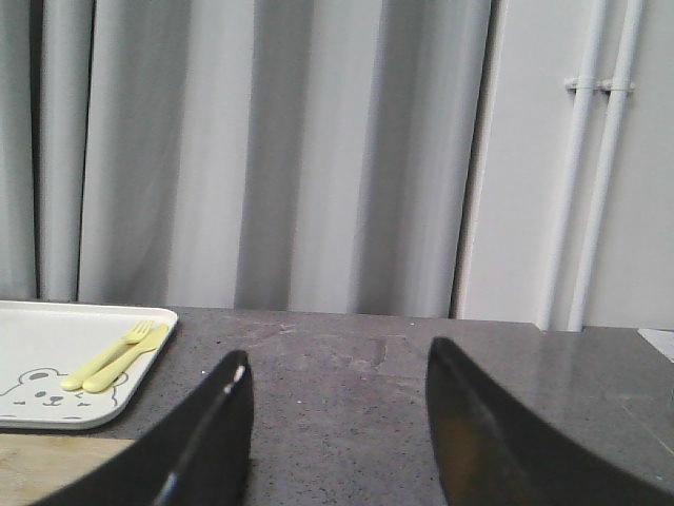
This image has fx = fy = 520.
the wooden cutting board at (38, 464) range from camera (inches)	15.1
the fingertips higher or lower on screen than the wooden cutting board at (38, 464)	higher
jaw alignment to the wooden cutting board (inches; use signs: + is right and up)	-8.7, -8.5
